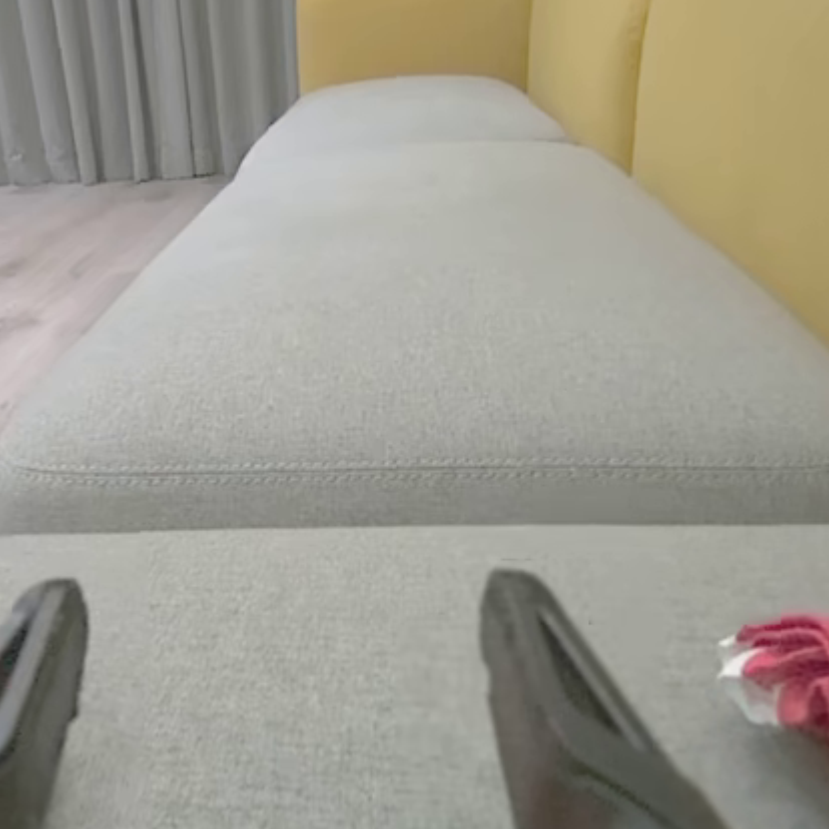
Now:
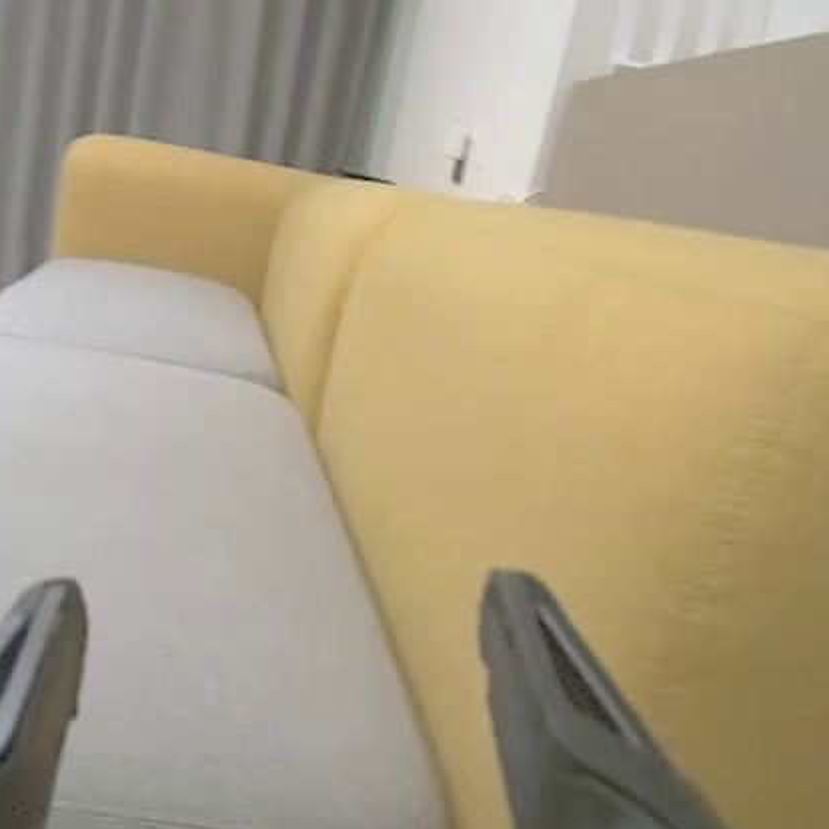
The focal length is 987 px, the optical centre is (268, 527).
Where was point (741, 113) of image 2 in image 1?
out of view
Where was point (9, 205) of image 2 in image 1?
[245, 65]
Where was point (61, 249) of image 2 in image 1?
[308, 84]
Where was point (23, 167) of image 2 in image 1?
[252, 24]
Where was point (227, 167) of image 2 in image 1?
out of view
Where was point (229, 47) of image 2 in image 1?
out of view
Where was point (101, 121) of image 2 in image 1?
out of view
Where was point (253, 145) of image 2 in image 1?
out of view
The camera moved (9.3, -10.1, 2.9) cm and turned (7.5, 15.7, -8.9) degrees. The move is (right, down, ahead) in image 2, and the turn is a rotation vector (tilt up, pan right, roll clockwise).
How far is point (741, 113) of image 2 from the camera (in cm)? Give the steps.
In image 1: out of view, so can't triangulate
Estimated depth ≈ 106.8 cm
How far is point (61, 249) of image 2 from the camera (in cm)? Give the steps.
In image 1: (308, 84)
Lens distortion: small
Without the rotation = (308, 84) rotated by (-7.5, -15.7, 8.9) degrees = (96, 216)
Shift in x = 96 - 61 = 35 px
Pixels from centre = 96 - 268 = -172 px
Depth = (focal length × move right - pixels from centre × move ahead) / shift = (987 × 9.3 - (-172) × 2.9) / 35 = (9179.1 - (-498.8)) / 35 = 9677.9 / 35 = 276.5 cm
